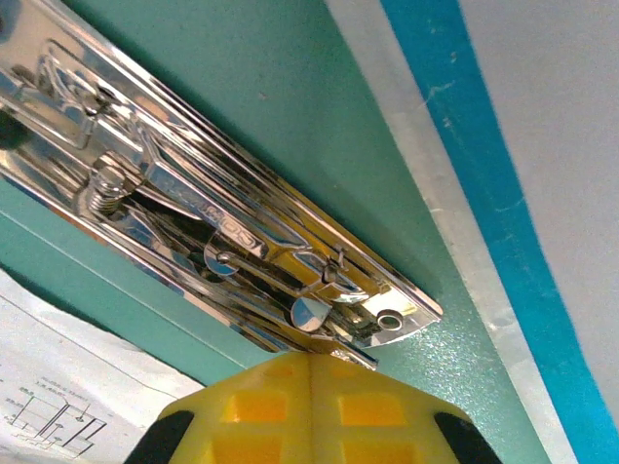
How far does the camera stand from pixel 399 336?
0.08 m

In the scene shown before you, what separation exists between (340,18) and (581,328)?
6.8 cm

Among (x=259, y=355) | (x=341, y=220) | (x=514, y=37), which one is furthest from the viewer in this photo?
(x=259, y=355)

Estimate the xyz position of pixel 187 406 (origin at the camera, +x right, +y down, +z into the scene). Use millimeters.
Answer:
(-21, 30, 65)

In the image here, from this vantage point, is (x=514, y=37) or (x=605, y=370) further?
(x=605, y=370)

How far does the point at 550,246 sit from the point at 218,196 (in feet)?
0.18

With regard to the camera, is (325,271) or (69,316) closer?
(325,271)

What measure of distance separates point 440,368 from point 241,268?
5.1 centimetres

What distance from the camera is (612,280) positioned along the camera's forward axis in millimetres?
62

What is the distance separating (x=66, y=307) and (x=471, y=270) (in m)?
0.10

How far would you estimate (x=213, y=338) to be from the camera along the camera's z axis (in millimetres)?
97

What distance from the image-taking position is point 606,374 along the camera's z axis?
0.08 m

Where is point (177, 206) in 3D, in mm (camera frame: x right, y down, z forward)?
(-24, -5, 70)

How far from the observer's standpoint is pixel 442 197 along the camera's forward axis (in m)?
0.06

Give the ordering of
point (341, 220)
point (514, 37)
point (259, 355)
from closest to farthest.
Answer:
point (514, 37)
point (341, 220)
point (259, 355)

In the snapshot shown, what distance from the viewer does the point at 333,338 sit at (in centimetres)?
8.3

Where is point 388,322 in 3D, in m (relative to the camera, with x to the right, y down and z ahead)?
(0.016, 0.018, 0.078)

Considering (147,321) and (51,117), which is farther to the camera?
(147,321)

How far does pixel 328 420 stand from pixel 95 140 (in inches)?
2.39

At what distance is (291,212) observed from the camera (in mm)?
67

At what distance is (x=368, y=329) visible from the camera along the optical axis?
0.08m

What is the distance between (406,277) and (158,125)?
5.1cm

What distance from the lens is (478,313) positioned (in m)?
0.07
